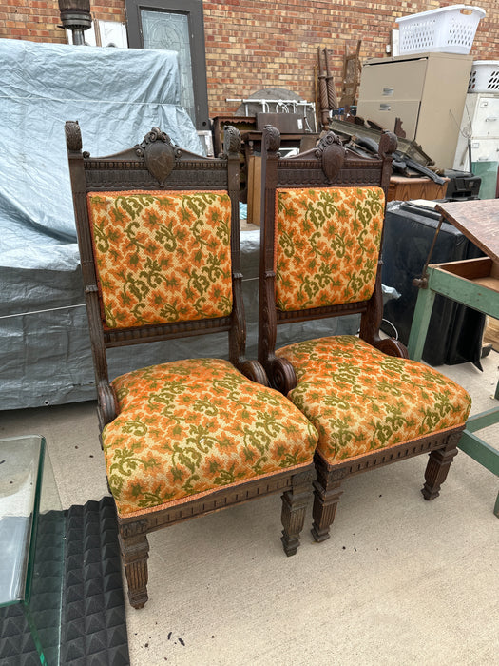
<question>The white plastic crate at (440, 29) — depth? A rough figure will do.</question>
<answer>I'd estimate 386 cm.</answer>
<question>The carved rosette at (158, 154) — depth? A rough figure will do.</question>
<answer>I'd estimate 147 cm.</answer>
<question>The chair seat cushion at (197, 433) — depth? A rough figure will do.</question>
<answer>I'd estimate 131 cm.</answer>
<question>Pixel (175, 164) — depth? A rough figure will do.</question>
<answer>I'd estimate 150 cm.</answer>
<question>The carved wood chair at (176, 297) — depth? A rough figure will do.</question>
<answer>I'd estimate 156 cm.</answer>
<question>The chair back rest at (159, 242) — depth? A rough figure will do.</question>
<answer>I'd estimate 149 cm.</answer>
